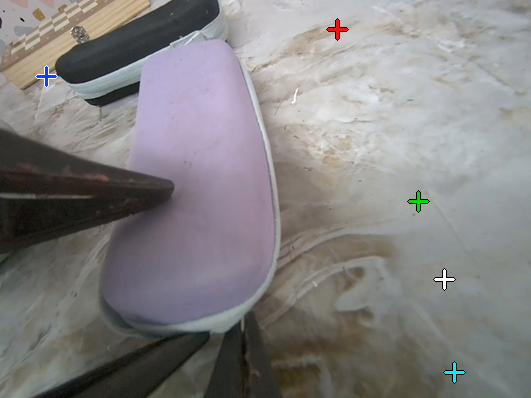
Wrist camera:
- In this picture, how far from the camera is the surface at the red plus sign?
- 8.1 inches or so.
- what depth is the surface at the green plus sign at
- The surface at the green plus sign sits about 4.8 inches away.
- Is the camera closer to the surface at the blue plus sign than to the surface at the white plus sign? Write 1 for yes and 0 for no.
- 0
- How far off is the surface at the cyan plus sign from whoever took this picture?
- Looks like 3.5 inches.
